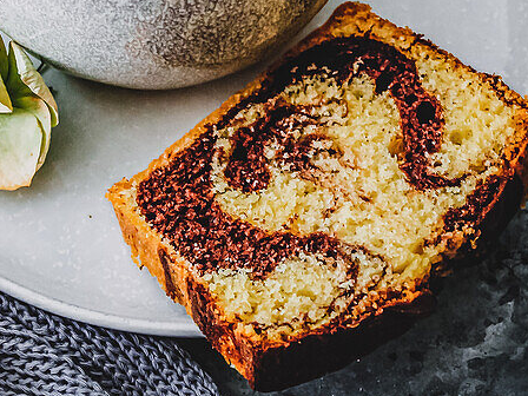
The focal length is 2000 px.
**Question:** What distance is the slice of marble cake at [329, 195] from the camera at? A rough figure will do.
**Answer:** 48 cm

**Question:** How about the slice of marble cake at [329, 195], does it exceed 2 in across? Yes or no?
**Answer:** yes

